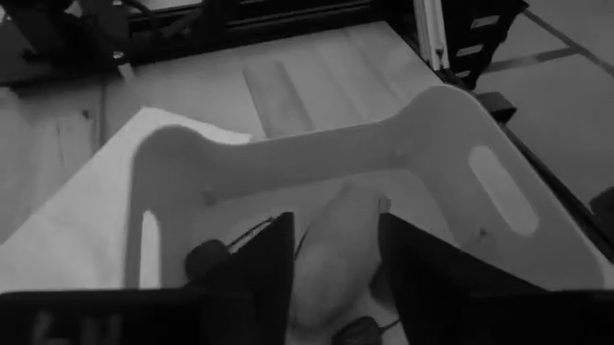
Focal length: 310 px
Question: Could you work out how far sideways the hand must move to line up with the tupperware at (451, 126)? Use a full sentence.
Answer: Measured left/right from the fingertips, the tupperware at (451, 126) sits 83 millimeters to the right.

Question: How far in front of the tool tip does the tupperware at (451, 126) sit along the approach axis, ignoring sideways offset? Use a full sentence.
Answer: Only counting the approach direction, the tupperware at (451, 126) is forward of the fingertip plane by 107 millimeters.

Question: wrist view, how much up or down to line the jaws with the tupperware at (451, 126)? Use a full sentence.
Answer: Aligning the fingers with the tupperware at (451, 126), as seen in the wrist camera, takes a vertical move of 16 millimeters up.

